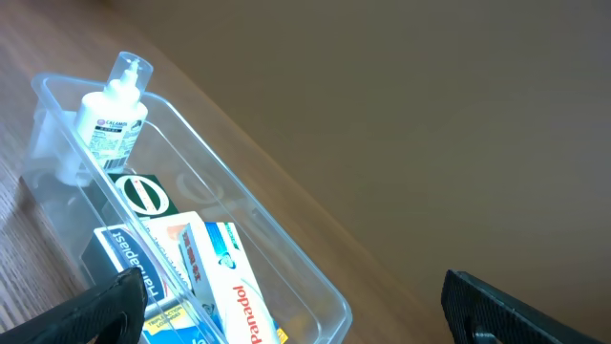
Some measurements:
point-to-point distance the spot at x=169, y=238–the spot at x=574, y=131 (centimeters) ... 59.4
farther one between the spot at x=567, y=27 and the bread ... Not visible
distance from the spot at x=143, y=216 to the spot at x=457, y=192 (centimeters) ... 50.9
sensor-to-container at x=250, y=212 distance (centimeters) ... 31.1
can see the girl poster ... No
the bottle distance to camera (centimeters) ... 27.8
